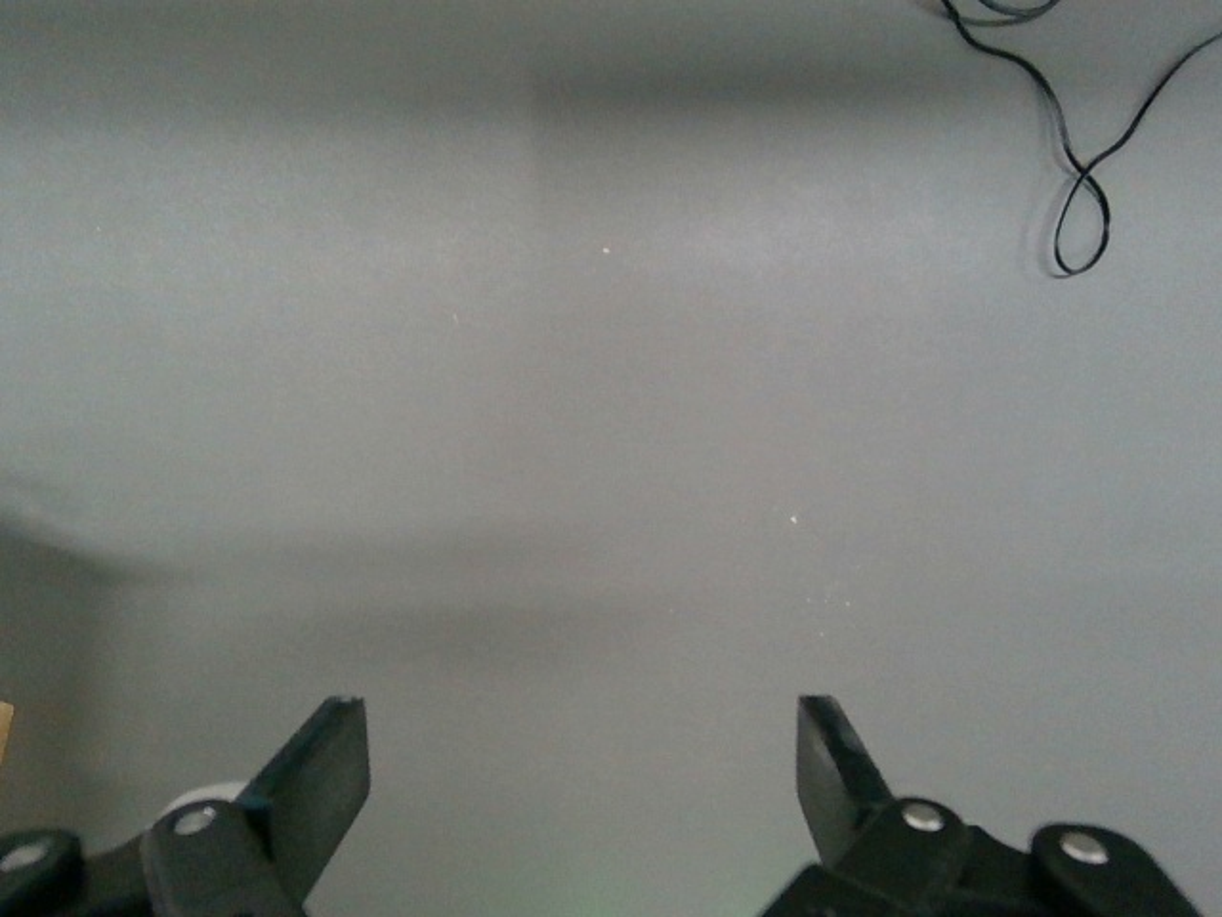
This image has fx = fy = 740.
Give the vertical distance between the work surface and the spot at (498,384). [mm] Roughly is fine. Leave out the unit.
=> 0
